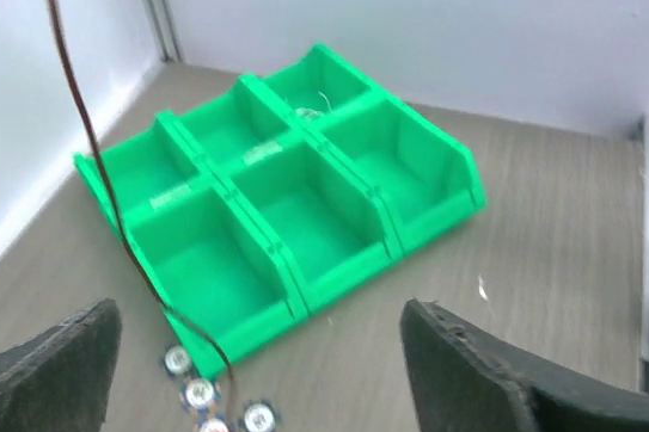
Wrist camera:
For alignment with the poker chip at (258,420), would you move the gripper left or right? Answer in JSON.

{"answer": "left"}

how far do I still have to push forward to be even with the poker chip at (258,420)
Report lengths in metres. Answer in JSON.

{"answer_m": 0.105}

